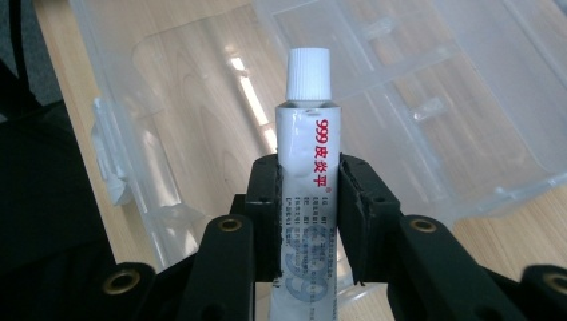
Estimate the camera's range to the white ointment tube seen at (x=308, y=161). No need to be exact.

Looks like 9 centimetres.

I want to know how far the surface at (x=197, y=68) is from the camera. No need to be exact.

Looks like 31 centimetres.

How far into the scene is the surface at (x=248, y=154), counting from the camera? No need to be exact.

29 centimetres, roughly.

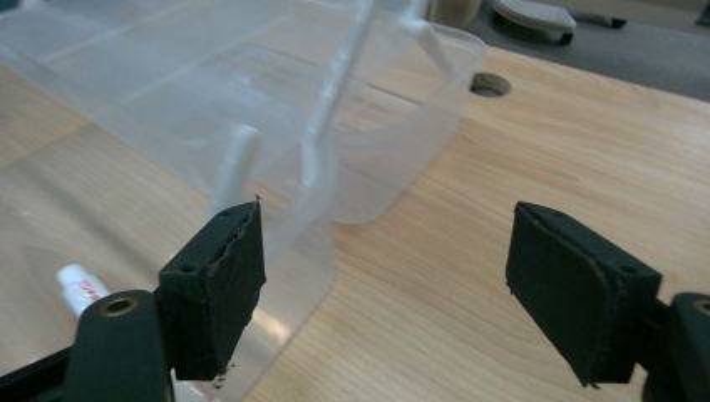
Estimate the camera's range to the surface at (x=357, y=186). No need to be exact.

Looks like 26 centimetres.

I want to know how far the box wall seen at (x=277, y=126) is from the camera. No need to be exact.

Looks like 34 centimetres.

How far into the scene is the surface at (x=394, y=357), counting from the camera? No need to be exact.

20 centimetres, roughly.

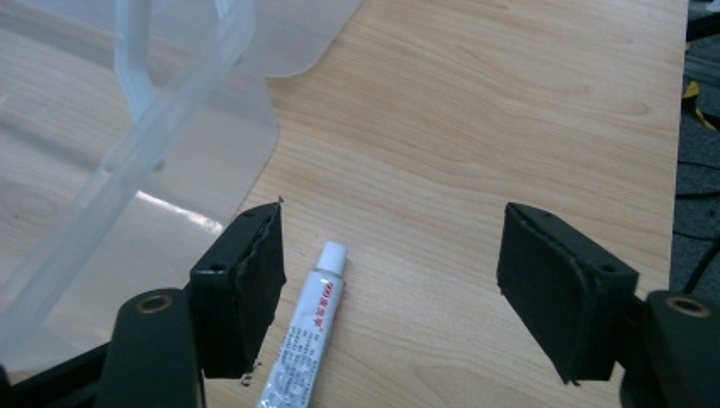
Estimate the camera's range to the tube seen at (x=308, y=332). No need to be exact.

Looks like 18 centimetres.

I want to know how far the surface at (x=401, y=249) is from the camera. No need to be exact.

Looks like 21 centimetres.

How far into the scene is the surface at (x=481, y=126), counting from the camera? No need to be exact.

25 centimetres, roughly.

